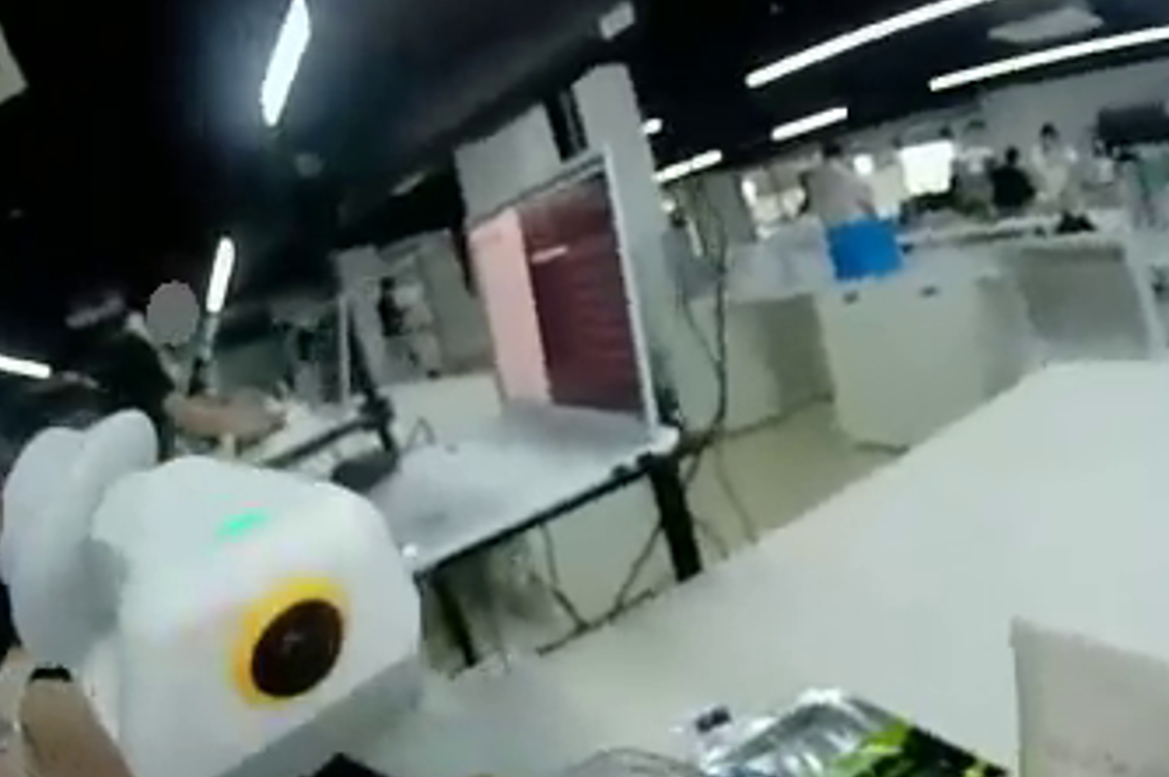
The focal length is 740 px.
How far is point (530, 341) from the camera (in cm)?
76.5
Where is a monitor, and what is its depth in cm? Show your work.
Location: (554, 278)
Opposite edges: (535, 190), (582, 409)
Size in the image = sqrt((582 - 535)**2 + (409 - 190)**2) = 224 px
Actual size ~ 21.5 cm
Depth = focal length * actual size / size in the image = 740 * 21.5 / 224 = 71.0 cm
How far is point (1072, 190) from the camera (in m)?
4.355
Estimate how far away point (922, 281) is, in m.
2.513
